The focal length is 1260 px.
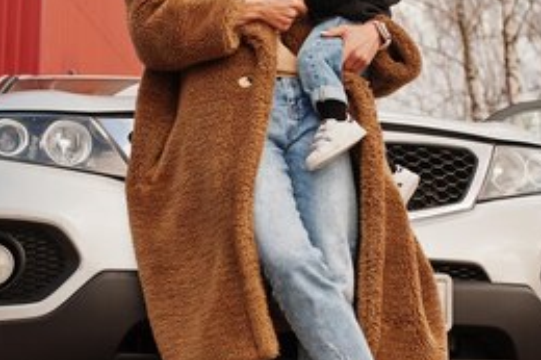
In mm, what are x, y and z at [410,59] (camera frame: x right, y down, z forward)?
(372, -320, 3349)

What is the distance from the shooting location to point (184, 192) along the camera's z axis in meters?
2.96

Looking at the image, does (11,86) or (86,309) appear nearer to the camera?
(86,309)

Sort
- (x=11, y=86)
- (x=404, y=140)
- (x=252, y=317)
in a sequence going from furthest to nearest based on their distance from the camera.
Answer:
1. (x=11, y=86)
2. (x=404, y=140)
3. (x=252, y=317)

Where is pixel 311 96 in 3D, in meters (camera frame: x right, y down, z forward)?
(0.10, -0.20, 3.04)

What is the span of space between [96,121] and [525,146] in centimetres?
123

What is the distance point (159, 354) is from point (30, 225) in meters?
0.43

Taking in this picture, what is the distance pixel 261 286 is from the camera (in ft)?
9.31

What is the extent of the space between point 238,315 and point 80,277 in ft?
1.25

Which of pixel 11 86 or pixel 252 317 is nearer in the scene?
pixel 252 317

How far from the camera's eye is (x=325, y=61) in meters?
3.03

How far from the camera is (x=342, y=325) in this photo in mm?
2830

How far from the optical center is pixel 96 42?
1307cm

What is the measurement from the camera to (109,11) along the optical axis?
13.6 meters

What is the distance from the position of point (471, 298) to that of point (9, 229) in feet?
3.76

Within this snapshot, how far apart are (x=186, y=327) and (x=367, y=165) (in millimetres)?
600

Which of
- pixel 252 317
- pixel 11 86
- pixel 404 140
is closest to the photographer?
pixel 252 317

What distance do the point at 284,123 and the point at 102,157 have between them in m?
0.46

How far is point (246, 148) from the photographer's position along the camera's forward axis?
294 centimetres

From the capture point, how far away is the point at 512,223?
3.30m

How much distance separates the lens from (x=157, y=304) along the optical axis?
9.50 ft

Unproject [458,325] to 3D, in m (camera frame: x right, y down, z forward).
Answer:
(0.47, 0.36, 3.12)
